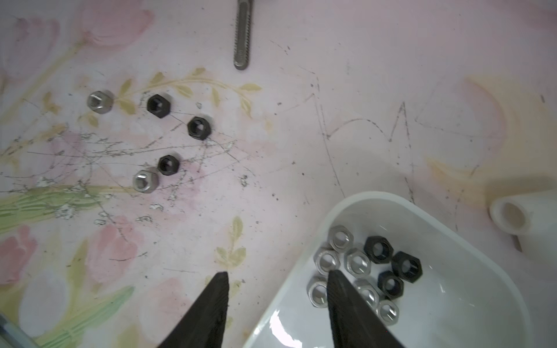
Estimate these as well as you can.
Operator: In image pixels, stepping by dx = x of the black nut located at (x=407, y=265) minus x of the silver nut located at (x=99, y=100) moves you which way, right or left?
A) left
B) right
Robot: B)
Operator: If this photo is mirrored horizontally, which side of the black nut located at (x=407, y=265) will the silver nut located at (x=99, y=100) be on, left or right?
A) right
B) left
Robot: A)
